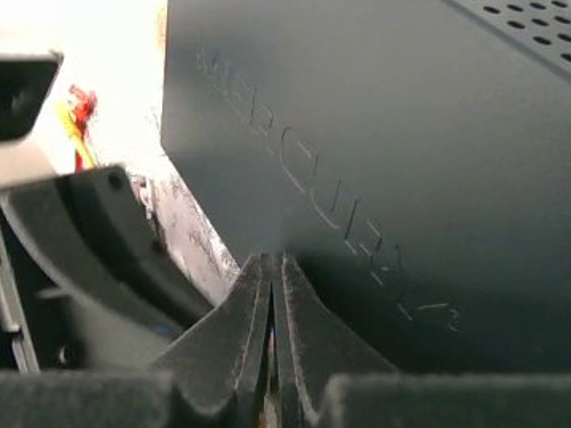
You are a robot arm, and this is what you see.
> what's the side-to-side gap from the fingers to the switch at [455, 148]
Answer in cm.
Right 2.9 cm.
